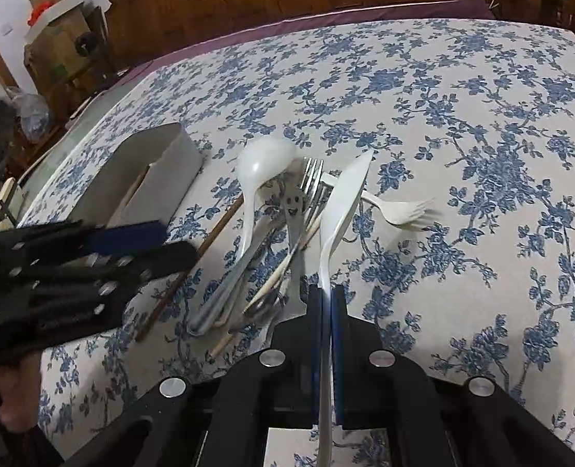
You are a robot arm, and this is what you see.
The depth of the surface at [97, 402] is 21.8 centimeters.
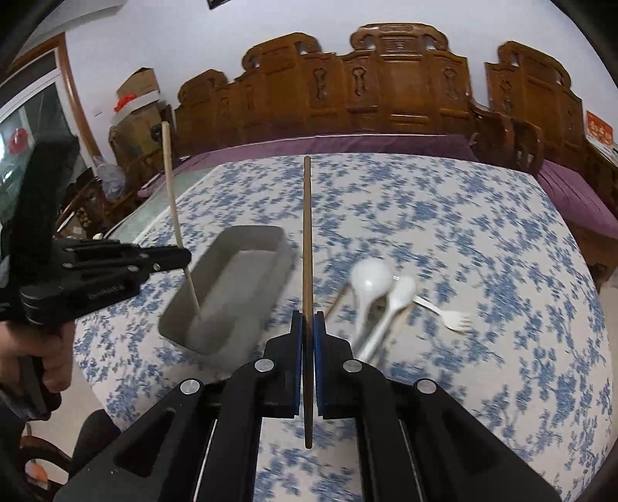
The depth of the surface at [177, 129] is 159.5 centimeters.
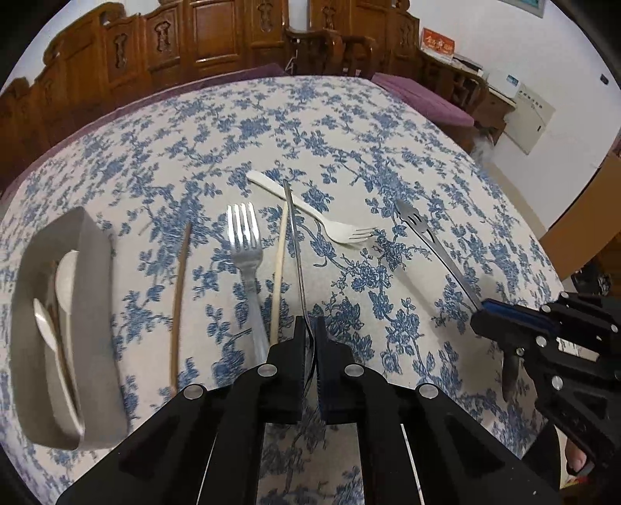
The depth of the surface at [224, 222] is 21.0 centimeters.
